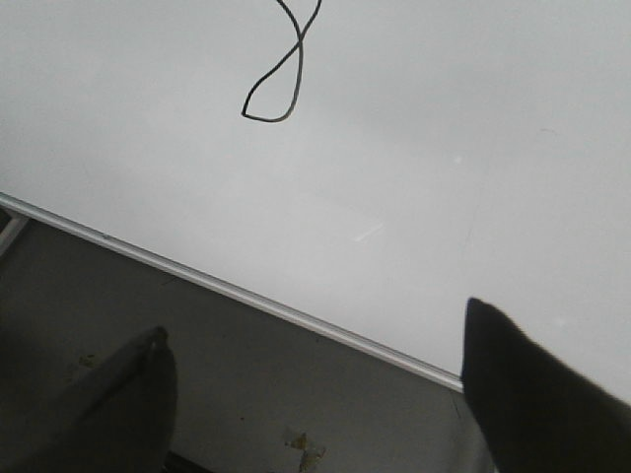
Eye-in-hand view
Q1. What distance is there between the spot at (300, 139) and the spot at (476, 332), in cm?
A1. 32.1 centimeters

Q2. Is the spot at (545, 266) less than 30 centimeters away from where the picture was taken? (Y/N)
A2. N

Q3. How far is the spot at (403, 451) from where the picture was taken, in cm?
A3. 110.3 centimeters

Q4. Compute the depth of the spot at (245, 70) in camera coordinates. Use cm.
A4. 39.7 centimeters

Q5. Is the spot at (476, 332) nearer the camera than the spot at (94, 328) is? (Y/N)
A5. Y

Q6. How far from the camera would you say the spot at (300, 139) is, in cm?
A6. 40.9 centimeters

